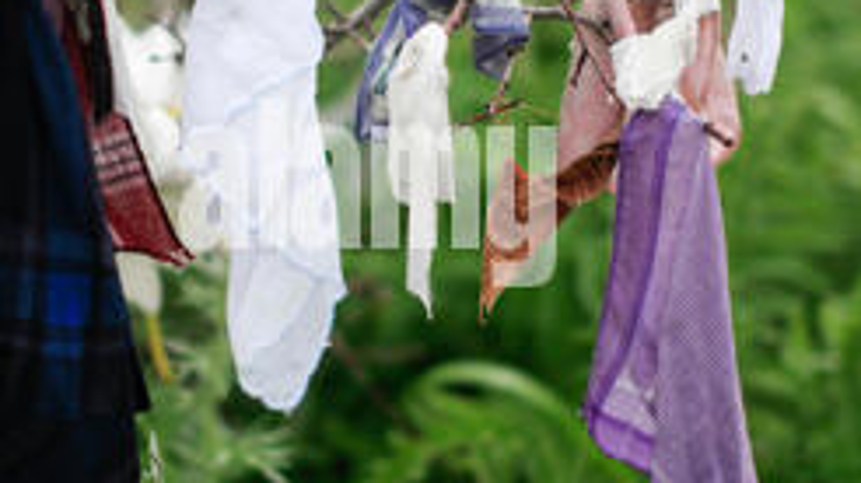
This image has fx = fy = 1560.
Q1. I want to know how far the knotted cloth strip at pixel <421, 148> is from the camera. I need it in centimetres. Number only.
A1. 75.1

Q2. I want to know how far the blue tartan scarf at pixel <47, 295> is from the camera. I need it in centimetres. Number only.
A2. 74.7

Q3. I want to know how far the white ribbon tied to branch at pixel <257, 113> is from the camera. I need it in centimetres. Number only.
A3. 77.2

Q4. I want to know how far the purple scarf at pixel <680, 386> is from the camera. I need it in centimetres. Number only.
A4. 81.7

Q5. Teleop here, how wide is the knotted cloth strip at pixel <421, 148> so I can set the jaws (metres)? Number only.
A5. 0.030

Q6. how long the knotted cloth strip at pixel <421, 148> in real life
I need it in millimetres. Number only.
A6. 140

